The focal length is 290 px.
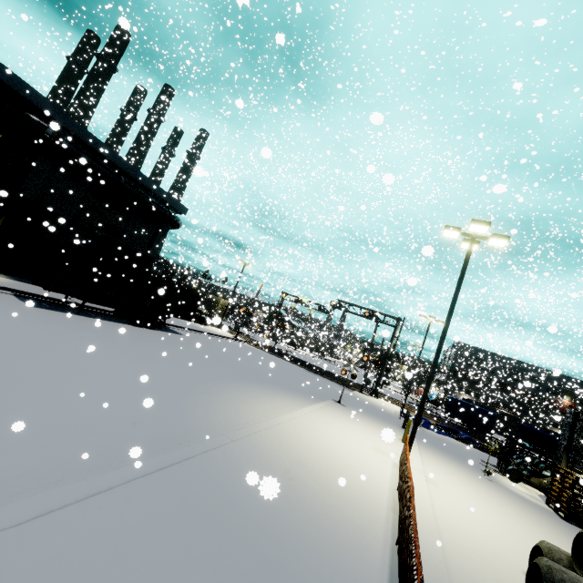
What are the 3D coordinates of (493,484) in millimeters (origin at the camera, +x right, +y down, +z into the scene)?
(9772, 9331, 14117)

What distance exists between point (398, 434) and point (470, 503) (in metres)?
6.32

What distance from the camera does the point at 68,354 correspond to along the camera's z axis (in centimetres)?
977

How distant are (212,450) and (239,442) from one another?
1077 mm

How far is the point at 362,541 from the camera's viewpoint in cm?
537

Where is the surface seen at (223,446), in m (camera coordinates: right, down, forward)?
(-1.61, 3.69, 6.93)

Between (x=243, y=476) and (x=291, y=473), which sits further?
(x=291, y=473)

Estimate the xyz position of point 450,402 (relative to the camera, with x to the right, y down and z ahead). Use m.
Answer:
(15.19, 10.58, 27.86)

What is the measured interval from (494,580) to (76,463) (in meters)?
8.51

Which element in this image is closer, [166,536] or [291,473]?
[166,536]

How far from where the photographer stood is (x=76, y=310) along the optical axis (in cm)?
1739

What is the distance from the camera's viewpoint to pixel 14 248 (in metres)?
18.6

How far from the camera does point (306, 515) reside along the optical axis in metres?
5.52

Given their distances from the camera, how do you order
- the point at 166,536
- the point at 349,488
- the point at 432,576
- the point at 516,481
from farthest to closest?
the point at 516,481
the point at 349,488
the point at 432,576
the point at 166,536

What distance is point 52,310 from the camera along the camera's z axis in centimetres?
1511

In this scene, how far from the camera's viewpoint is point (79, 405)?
6809mm

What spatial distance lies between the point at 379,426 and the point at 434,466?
3.62 m

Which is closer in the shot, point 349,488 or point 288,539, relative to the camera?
point 288,539

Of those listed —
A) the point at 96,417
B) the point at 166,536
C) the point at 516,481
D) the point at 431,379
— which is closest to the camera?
the point at 166,536

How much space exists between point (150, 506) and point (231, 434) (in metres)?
3.60

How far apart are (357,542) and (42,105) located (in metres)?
24.9

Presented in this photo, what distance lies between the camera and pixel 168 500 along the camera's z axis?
450 centimetres

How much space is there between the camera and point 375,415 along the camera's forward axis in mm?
19531
